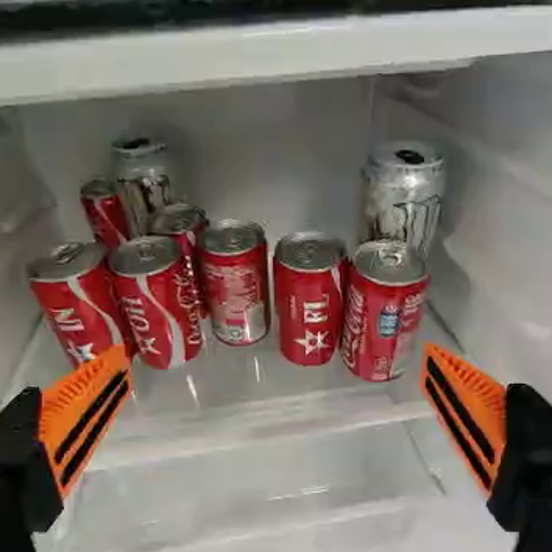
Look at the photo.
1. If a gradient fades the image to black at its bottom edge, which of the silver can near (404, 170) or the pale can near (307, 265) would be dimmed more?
the pale can
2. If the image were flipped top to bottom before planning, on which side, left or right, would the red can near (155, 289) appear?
left
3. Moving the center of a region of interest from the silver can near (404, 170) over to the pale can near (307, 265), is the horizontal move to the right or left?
left
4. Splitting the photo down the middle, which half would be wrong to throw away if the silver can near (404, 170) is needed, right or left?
right
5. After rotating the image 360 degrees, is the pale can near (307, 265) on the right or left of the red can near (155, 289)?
right
